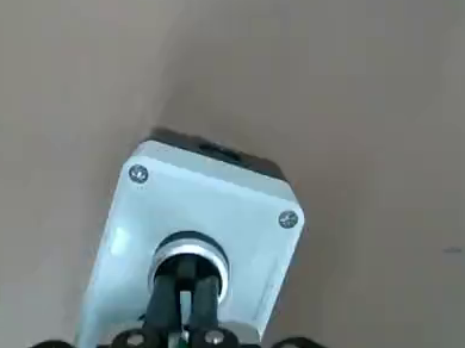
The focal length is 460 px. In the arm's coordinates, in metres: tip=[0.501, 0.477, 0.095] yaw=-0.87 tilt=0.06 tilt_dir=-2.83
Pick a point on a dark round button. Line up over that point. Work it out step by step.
Dark round button: pixel (187, 260)
Going straight down, the gripper lands at: (202, 212)
Error right in the picture ≈ -0.001 m
Error up in the picture ≈ 0.011 m, ignoring height (the point only appears below the landing spot because of the viewpoint)
Picture right, in the arm's axes = (cos(yaw), sin(yaw)) = (cos(-0.87), sin(-0.87)) = (0.645, -0.764)
Picture up, in the arm's axes = (-sin(yaw), cos(yaw)) = (0.764, 0.645)
Move = error right × picture right + error up × picture up = -0.001 × (0.645, -0.764) + 0.011 × (0.764, 0.645) = (0.008, 0.008) m
Goal = tip + move = (0.501, 0.477) + (0.008, 0.008) = (0.509, 0.485) m
Length of the move = √(0.008² + 0.008²) = 0.011 m
Lined up to begin with (within 0.02 m)? 0.011 < 0.02, so yes
